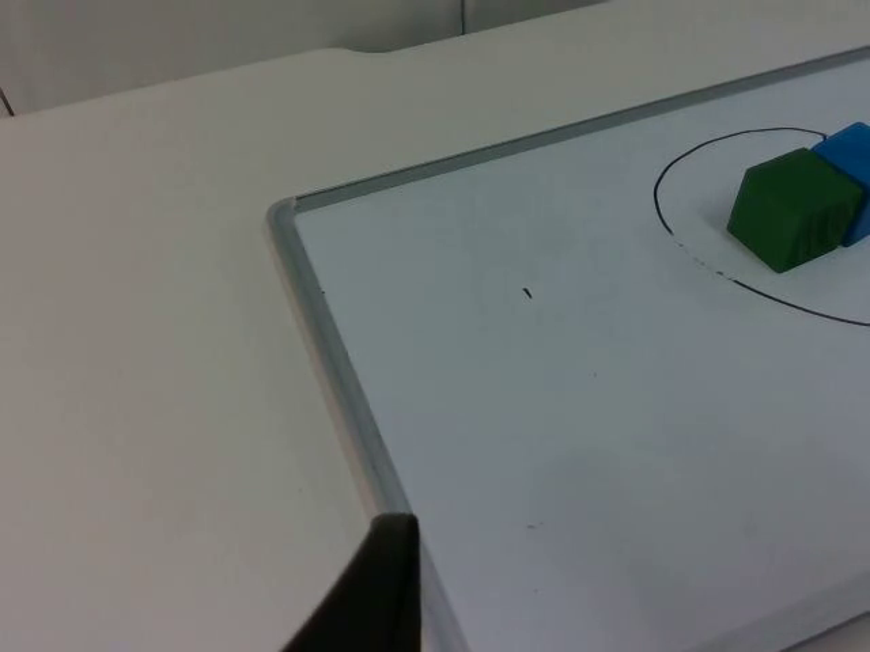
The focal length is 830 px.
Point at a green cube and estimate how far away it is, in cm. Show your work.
Position in the image: (795, 207)
Edge pixels: (744, 176), (839, 243)
Apparent size = √((839 − 744)² + (243 − 176)²) = 116 px
Real size ≈ 7.6 cm
Depth = focal length × real size ÷ apparent size = 830 × 7.6 ÷ 116 = 54.4 cm
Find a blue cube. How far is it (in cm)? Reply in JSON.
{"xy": [844, 150], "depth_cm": 53.4}
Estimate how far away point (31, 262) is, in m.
0.554
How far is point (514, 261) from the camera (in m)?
0.548
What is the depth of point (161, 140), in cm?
64.7
